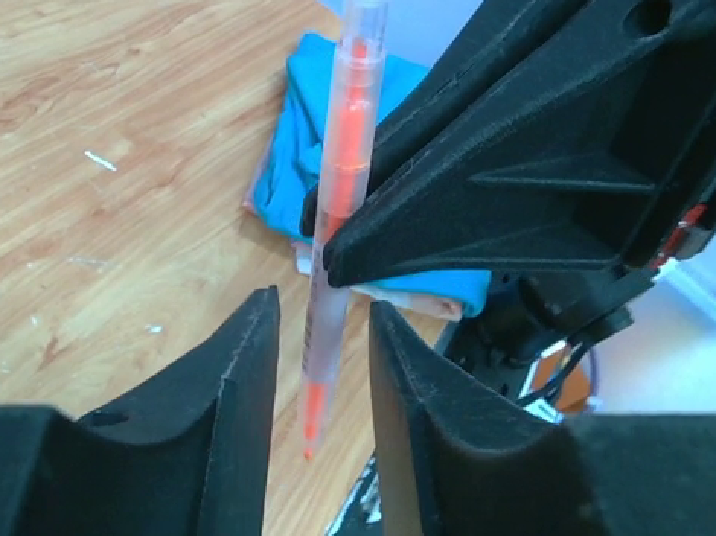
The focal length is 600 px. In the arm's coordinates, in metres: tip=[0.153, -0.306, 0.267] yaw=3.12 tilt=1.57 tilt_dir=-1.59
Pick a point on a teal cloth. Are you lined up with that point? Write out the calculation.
Teal cloth: pixel (290, 174)
Going straight down, the gripper lands at: (321, 307)
Offset right in the picture ≈ 0.055 m, ignoring height (the point only appears left of the landing spot because of the viewpoint)
Offset up in the picture ≈ 0.266 m
Picture right, in the arm's axes = (cos(yaw), sin(yaw)) = (cos(3.12), sin(3.12)) = (-1.000, 0.022)
Picture up, in the arm's axes = (-sin(yaw), cos(yaw)) = (-0.022, -1.000)
Move = offset right × picture right + offset up × picture up = 0.055 × (-1.000, 0.022) + 0.266 × (-0.022, -1.000) = (-0.061, -0.265) m
Goal = tip + move = (0.153, -0.306) + (-0.061, -0.265) = (0.092, -0.571) m
Length of the move = √((-0.061)² + (-0.265)²) = 0.272 m
Lined up (within 0.02 m)? 0.272 ≥ 0.02, so no
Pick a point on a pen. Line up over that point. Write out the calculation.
Pen: pixel (357, 64)
Going straight down, the gripper lands at: (321, 307)
Offset right in the picture ≈ -0.021 m, ignoring height (the point only appears right of the landing spot because of the viewpoint)
Offset up in the picture ≈ 0.008 m
Picture right, in the arm's axes = (cos(yaw), sin(yaw)) = (cos(3.12), sin(3.12)) = (-1.000, 0.022)
Picture up, in the arm's axes = (-sin(yaw), cos(yaw)) = (-0.022, -1.000)
Move = offset right × picture right + offset up × picture up = -0.021 × (-1.000, 0.022) + 0.008 × (-0.022, -1.000) = (0.021, -0.008) m
Goal = tip + move = (0.153, -0.306) + (0.021, -0.008) = (0.174, -0.314) m
Length of the move = √(0.021² + (-0.008)²) = 0.022 m
Lined up before moving (within 0.02 m)? 0.022 ≥ 0.02, so no
